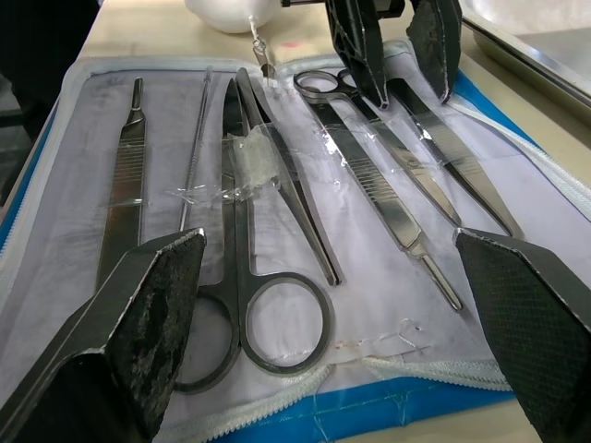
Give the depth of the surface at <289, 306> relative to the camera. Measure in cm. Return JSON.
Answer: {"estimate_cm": 9.4}
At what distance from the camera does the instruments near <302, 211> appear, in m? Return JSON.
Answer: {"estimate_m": 0.112}
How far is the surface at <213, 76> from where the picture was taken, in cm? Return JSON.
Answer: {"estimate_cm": 16.9}
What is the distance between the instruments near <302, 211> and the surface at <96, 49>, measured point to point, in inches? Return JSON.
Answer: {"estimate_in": 6.7}
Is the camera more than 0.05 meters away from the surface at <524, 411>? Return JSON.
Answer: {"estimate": true}
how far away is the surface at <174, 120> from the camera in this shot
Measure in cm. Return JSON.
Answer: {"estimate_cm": 14.5}
